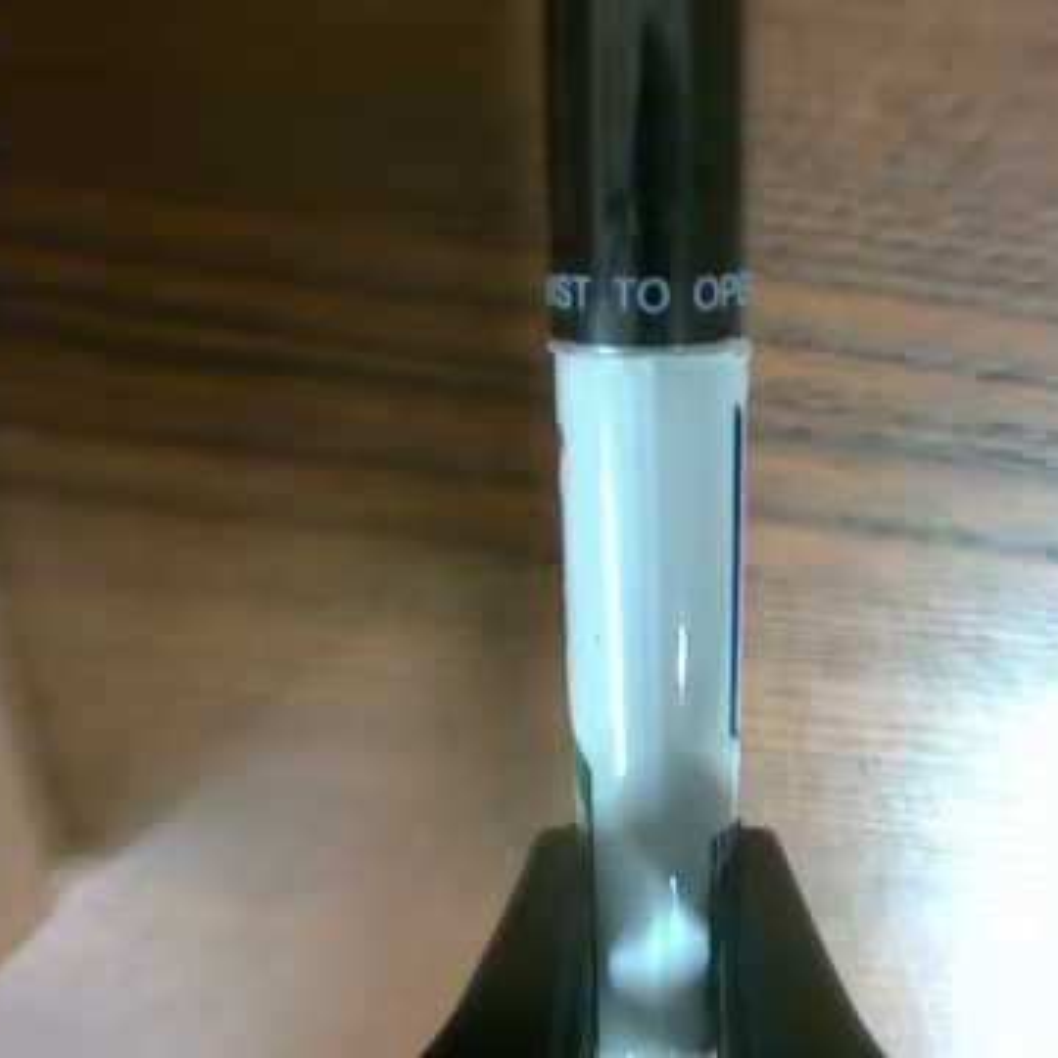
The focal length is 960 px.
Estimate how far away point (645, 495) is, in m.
0.07
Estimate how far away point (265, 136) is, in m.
0.10
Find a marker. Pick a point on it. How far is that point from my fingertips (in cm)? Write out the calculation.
Where the fingertips would meet: pixel (659, 875), depth ≈ 9.5 cm
Marker: pixel (648, 280), depth ≈ 7.0 cm
Forward = object depth - fingertip depth = 7.0 - 9.5 = -2.5 cm
Right of the fingertips ≈ -0.1 cm
Down from the fingertips ≈ -5.3 cm
Total distance = sqrt(forward^2 + right^2 + down^2) = sqrt((-2.5)^2 + (-0.1)^2 + (-5.3)^2) = 5.9 cm
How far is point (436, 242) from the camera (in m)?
0.11
